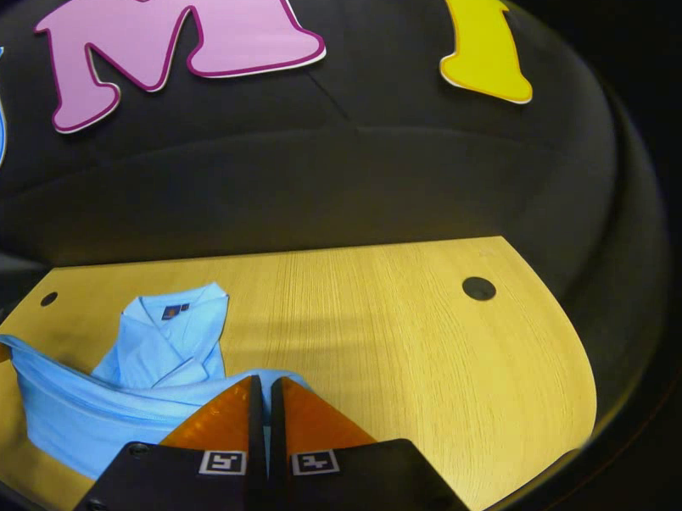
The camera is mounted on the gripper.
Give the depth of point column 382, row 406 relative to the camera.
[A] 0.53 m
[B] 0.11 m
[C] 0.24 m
[C]
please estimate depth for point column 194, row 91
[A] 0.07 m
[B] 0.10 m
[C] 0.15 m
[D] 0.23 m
[D]
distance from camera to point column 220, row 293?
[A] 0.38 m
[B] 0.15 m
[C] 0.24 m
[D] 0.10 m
[A]
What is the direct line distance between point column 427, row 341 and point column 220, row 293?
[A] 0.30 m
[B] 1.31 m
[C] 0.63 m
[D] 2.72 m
[A]
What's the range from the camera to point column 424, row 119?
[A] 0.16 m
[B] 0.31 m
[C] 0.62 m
[B]
